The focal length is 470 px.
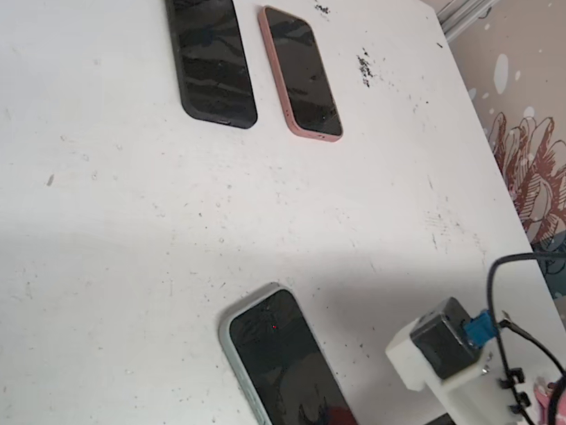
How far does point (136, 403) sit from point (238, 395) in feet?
0.240

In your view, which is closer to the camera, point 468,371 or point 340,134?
point 468,371

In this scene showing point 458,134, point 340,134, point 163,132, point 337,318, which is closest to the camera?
point 163,132

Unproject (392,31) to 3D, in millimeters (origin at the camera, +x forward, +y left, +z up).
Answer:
(718, -166, 257)

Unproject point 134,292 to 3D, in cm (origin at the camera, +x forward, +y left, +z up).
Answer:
(30.2, 9.6, -4.8)

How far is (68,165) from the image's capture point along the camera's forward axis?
0.309 m

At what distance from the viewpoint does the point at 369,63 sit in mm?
629

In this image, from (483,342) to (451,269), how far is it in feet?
0.966

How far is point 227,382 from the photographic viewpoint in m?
0.318

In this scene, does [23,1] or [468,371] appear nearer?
[468,371]

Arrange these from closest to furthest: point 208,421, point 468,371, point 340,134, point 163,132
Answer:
point 468,371, point 208,421, point 163,132, point 340,134

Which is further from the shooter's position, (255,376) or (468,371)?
(255,376)

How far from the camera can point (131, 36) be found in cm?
39.0

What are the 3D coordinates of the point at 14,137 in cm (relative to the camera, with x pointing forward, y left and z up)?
(29.4, 17.0, 4.4)

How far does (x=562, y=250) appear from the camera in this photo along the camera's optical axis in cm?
73.2

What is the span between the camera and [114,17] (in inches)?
15.22

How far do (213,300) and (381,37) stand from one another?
495 millimetres

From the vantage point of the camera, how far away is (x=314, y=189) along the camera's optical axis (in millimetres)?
456

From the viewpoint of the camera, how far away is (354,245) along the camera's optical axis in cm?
45.9

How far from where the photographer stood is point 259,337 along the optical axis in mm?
337

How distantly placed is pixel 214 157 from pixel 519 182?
603 mm

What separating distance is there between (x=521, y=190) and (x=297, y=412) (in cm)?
62.1

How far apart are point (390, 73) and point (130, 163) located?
0.437 m
